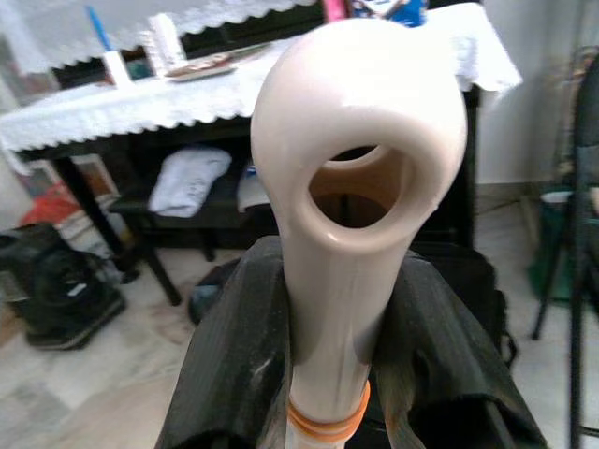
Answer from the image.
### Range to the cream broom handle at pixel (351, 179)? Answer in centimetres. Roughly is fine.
Approximately 7cm

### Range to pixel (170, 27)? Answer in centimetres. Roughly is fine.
Approximately 99cm

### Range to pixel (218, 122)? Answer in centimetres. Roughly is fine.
Approximately 92cm

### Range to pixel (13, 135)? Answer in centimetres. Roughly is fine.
Approximately 117cm

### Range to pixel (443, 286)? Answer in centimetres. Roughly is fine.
Approximately 7cm

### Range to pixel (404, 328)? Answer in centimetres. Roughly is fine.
Approximately 6cm

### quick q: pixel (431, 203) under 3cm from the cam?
No

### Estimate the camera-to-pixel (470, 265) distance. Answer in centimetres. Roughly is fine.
Approximately 92cm

